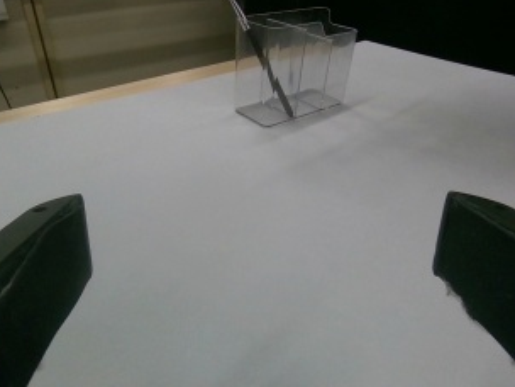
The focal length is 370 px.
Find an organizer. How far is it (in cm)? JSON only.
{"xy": [305, 43], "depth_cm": 36.2}
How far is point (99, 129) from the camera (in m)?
0.382
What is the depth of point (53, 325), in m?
0.070
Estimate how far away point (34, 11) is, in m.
1.266
